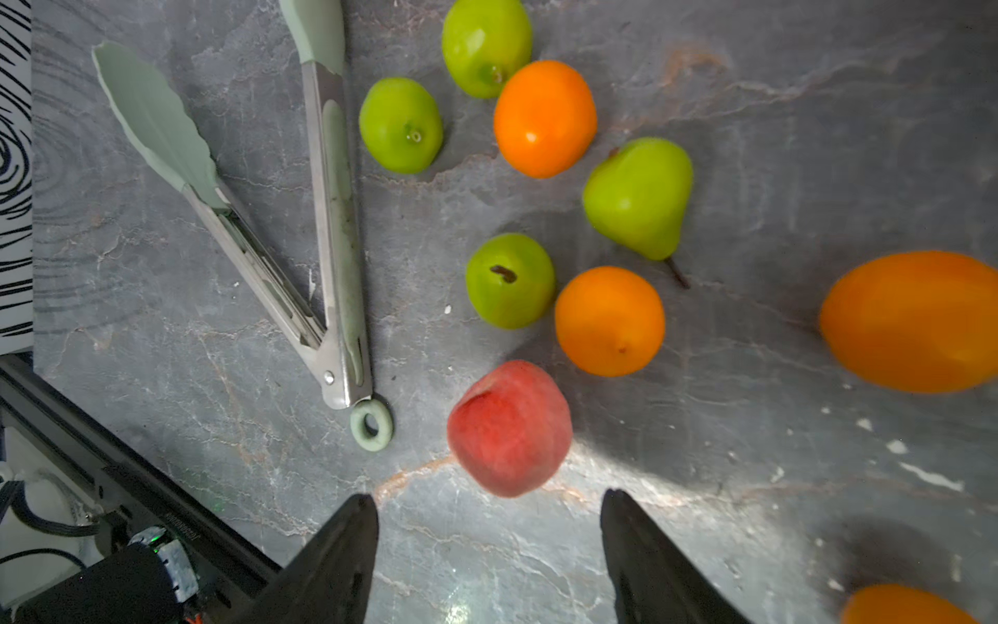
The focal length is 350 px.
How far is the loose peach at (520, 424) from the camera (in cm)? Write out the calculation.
Actual span ≈ 4.0 cm
Edges: (464, 468), (561, 393)
Apparent span = √((561 - 464)² + (468 - 393)²) = 123 px
Depth = focal length · actual span / apparent span = 350 · 4.0 / 123 = 11.4 cm
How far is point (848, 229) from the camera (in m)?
0.102
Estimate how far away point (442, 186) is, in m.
0.150
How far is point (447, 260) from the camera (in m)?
0.152
